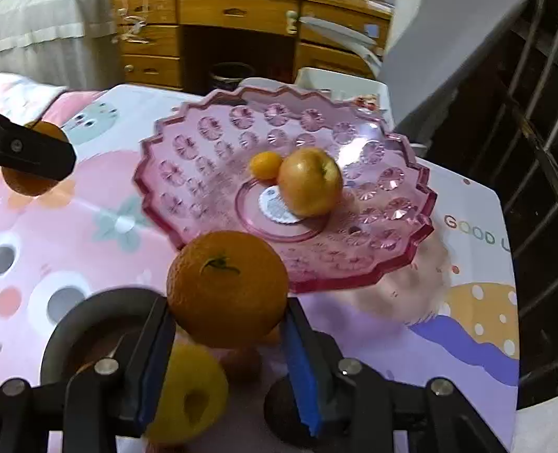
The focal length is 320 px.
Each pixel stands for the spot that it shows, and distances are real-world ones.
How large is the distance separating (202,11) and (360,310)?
47.44 inches

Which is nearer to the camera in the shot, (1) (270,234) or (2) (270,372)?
(2) (270,372)

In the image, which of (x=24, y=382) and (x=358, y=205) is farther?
(x=358, y=205)

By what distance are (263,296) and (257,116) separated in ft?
1.00

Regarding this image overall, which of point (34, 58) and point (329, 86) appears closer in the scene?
point (329, 86)

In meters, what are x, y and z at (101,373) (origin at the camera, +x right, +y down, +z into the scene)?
(-0.044, 0.039, 0.067)

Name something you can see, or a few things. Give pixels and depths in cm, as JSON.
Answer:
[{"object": "cartoon-print cloth", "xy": [17, 281], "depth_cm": 23.1}, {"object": "avocado", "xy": [283, 406], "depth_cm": 17.0}, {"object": "dish", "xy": [184, 155], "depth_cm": 30.6}, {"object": "yellow fruit", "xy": [192, 396], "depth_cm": 16.0}]

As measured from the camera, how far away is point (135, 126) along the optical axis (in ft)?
1.31

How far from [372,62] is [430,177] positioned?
595 mm

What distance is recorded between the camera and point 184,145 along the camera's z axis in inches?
12.20

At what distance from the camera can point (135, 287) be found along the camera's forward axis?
0.23 meters

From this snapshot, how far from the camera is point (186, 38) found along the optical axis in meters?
1.15

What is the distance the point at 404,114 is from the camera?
0.51 meters

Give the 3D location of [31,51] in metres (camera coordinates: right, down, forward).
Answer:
(-1.247, -0.936, 1.109)

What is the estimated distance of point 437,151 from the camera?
0.76 m

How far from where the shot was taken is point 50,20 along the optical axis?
98.7 centimetres

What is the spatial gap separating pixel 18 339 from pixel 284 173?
29.2 cm

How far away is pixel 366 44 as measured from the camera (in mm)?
812
